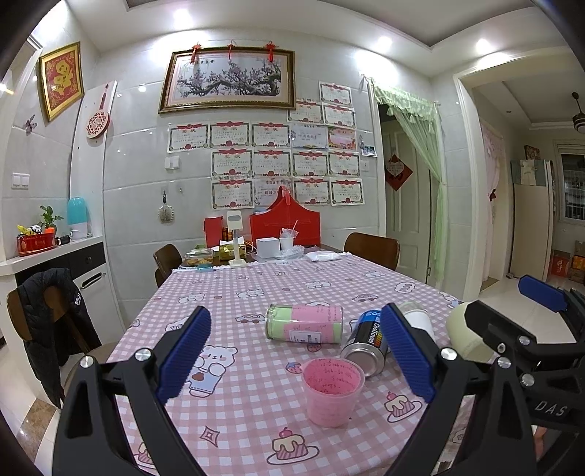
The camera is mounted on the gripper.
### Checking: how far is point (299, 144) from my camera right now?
1.457 m

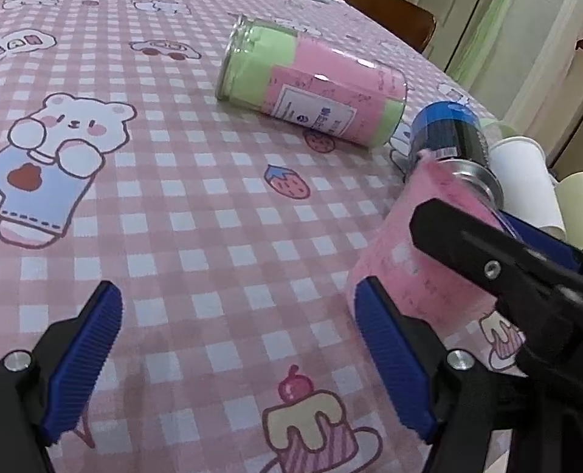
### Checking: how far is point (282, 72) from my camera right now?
0.233 m

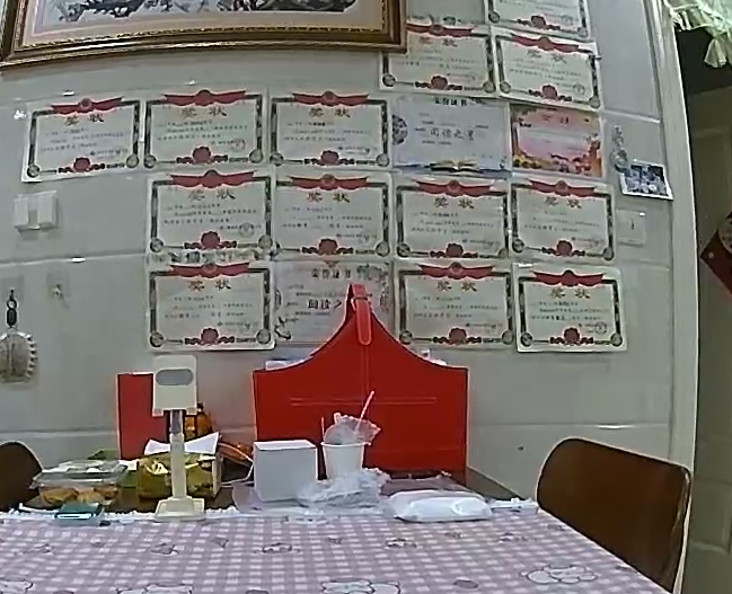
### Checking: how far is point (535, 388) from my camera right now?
1.570 m

